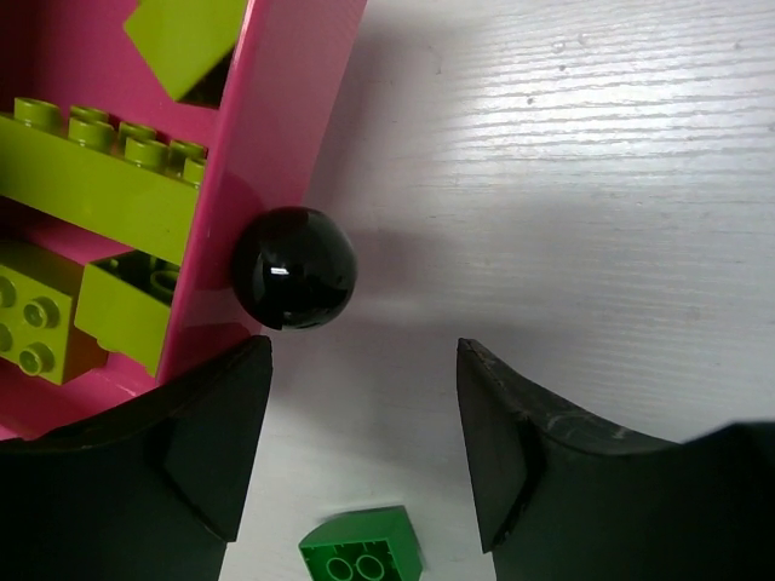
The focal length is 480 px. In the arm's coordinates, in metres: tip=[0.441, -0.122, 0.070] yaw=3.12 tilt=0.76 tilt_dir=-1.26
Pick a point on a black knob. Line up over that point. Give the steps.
Black knob: at (294, 269)
Going straight down, the gripper lands at: (405, 313)
Error right in the image ≈ -0.003 m
Error up in the image ≈ 0.029 m
Image right, in the arm's axes = (cos(yaw), sin(yaw)) = (cos(3.12), sin(3.12)) = (-1.000, 0.022)
Image up, in the arm's axes = (-sin(yaw), cos(yaw)) = (-0.022, -1.000)
Move = error right × image right + error up × image up = -0.003 × (-1.000, 0.022) + 0.029 × (-0.022, -1.000) = (0.002, -0.029) m
New position = tip + move = (0.441, -0.122) + (0.002, -0.029) = (0.443, -0.151) m
Length of the move = √(0.002² + (-0.029)²) = 0.029 m
Lined up already (within 0.02 m)? 0.029 ≥ 0.02, so no
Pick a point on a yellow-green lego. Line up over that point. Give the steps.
Yellow-green lego: at (41, 341)
Going straight down, the gripper lands at: (405, 313)
Error right in the image ≈ -0.090 m
Error up in the image ≈ 0.003 m
Image right, in the arm's axes = (cos(yaw), sin(yaw)) = (cos(3.12), sin(3.12)) = (-1.000, 0.022)
Image up, in the arm's axes = (-sin(yaw), cos(yaw)) = (-0.022, -1.000)
Move = error right × image right + error up × image up = -0.090 × (-1.000, 0.022) + 0.003 × (-0.022, -1.000) = (0.090, -0.005) m
New position = tip + move = (0.441, -0.122) + (0.090, -0.005) = (0.531, -0.127) m
Length of the move = √(0.090² + (-0.005)²) = 0.090 m
Lined up already (within 0.02 m)? 0.090 ≥ 0.02, so no
